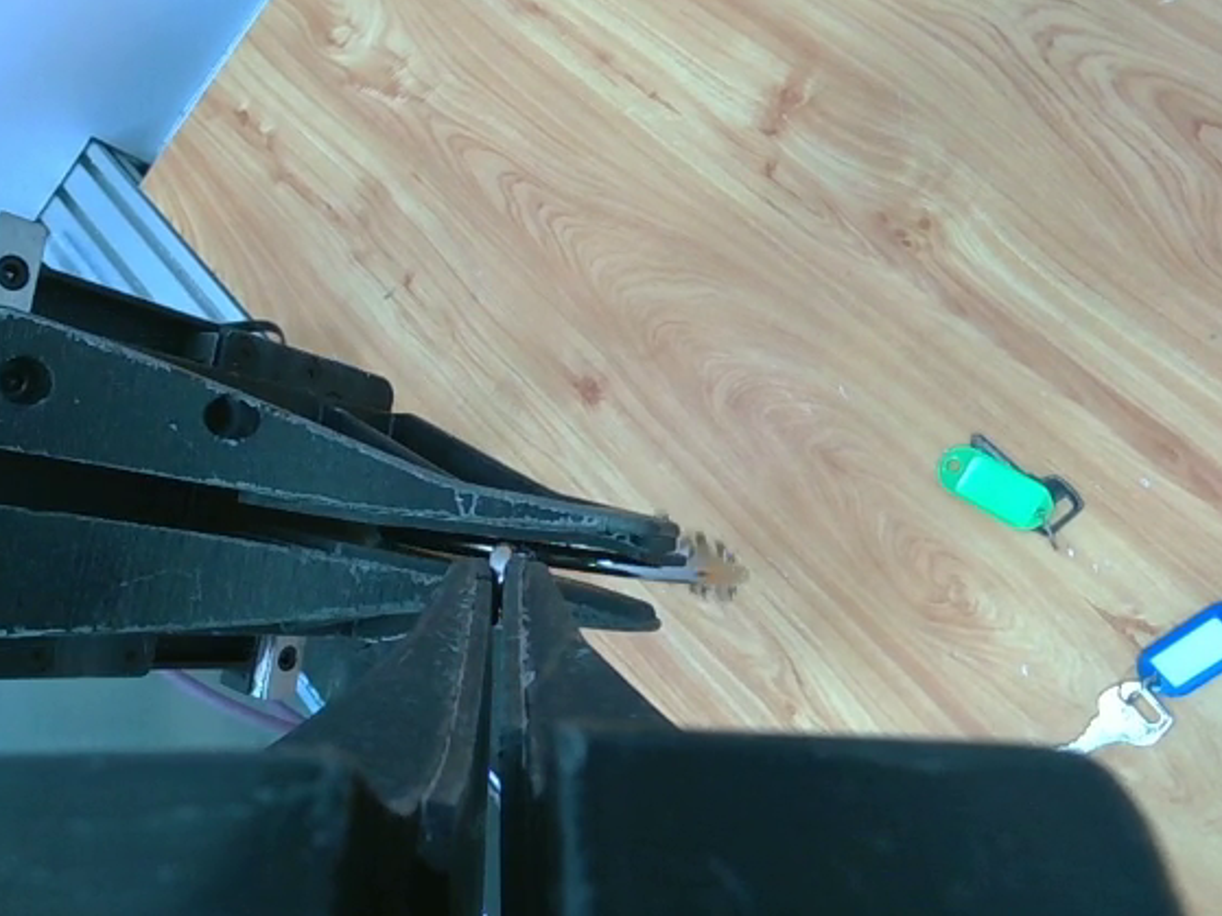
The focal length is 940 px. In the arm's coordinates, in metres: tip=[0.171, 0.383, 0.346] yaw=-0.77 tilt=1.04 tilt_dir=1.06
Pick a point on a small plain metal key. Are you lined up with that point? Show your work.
Small plain metal key: at (1120, 726)
Where the gripper would land if lowered vertically: (774, 571)
Gap right in the picture ≈ 0.138 m
Gap up in the picture ≈ -0.065 m
Picture right, in the arm's axes = (cos(yaw), sin(yaw)) = (cos(-0.77), sin(-0.77)) = (0.718, -0.696)
Picture up, in the arm's axes = (-sin(yaw), cos(yaw)) = (0.696, 0.718)
Move = gap right · picture right + gap up · picture up = 0.138 · (0.718, -0.696) + (-0.065) · (0.696, 0.718) = (0.054, -0.143) m
Goal = tip + move = (0.171, 0.383) + (0.054, -0.143) = (0.225, 0.240) m
Length of the move = √(0.054² + (-0.143)²) = 0.153 m
Lined up (within 0.02 m)? 0.153 ≥ 0.02, so no
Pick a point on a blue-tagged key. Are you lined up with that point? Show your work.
Blue-tagged key: at (1216, 639)
Where the gripper would land if lowered vertically: (774, 571)
Gap right in the picture ≈ 0.172 m
Gap up in the picture ≈ -0.028 m
Picture right, in the arm's axes = (cos(yaw), sin(yaw)) = (cos(-0.77), sin(-0.77)) = (0.718, -0.696)
Picture up, in the arm's axes = (-sin(yaw), cos(yaw)) = (0.696, 0.718)
Move = gap right · picture right + gap up · picture up = 0.172 · (0.718, -0.696) + (-0.028) · (0.696, 0.718) = (0.104, -0.140) m
Goal = tip + move = (0.171, 0.383) + (0.104, -0.140) = (0.275, 0.243) m
Length of the move = √(0.104² + (-0.140)²) = 0.174 m
Lined up (within 0.02 m)? 0.174 ≥ 0.02, so no
